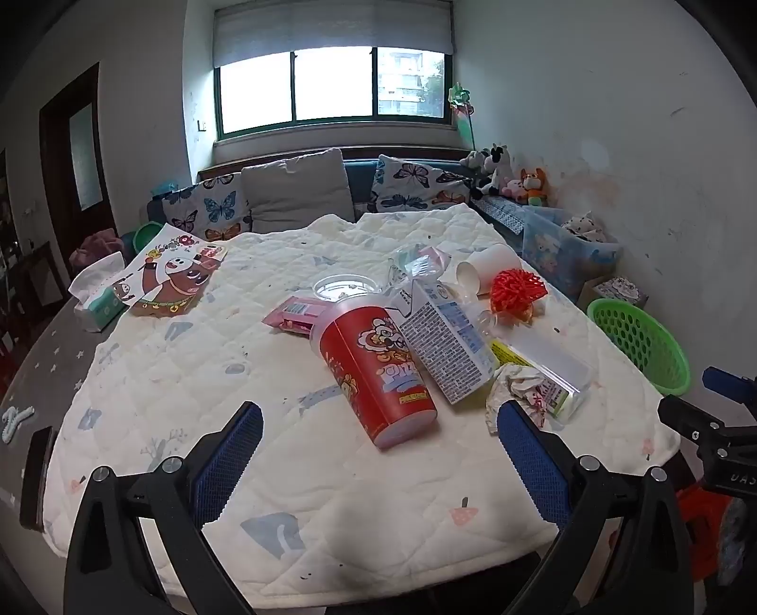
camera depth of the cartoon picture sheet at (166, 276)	44.1cm
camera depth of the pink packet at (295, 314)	33.4cm
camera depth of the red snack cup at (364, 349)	22.9cm
